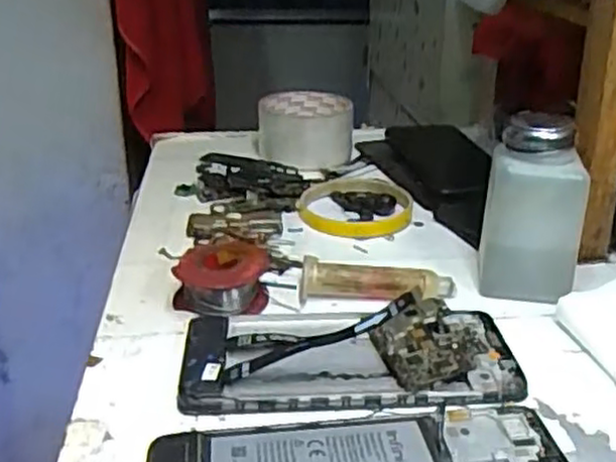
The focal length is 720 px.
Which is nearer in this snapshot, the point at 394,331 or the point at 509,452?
the point at 509,452

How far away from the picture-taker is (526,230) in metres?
0.397

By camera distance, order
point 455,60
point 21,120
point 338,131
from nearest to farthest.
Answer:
1. point 338,131
2. point 455,60
3. point 21,120

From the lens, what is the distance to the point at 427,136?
683 mm

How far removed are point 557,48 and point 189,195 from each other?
35.8cm

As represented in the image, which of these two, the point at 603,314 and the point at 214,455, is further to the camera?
the point at 603,314

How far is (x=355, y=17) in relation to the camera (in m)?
1.973

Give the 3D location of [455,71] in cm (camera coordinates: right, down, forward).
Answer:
(17.0, -18.4, 81.2)

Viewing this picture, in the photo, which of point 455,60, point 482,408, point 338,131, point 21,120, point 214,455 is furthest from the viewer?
point 21,120

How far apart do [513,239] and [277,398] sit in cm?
16.9

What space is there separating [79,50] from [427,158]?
880mm

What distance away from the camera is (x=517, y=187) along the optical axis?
0.391 m

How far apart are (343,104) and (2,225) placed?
0.928m

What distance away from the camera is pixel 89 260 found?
1377mm

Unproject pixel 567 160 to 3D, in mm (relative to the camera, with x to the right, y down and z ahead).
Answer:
(142, -38, 384)

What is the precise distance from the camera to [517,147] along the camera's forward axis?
39.6cm

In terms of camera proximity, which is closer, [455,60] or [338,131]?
[338,131]

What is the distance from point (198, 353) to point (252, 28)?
72.23 inches

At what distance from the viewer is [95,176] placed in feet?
4.428

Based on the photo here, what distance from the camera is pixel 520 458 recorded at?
0.286 metres

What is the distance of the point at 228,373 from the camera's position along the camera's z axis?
33.1 centimetres

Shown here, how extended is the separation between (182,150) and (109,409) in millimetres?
377

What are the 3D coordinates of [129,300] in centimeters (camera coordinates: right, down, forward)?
(-10.0, 3.9, 41.4)
